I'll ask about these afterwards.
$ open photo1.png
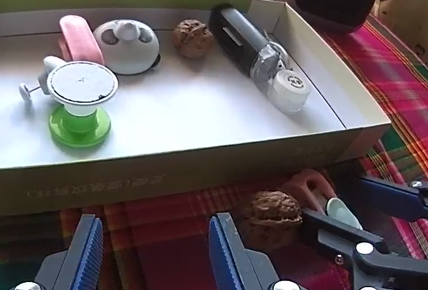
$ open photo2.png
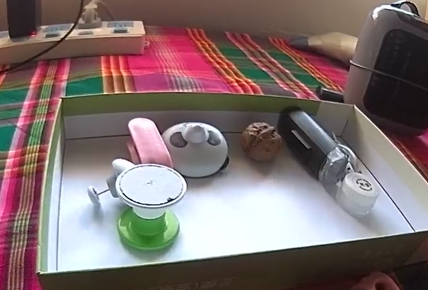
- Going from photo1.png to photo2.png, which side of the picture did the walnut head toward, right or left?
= right
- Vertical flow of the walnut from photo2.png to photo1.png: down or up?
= up
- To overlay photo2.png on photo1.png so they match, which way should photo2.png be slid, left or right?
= left
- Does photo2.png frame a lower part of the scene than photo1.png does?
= no
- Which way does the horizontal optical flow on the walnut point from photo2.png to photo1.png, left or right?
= left
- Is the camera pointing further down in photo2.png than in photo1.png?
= no
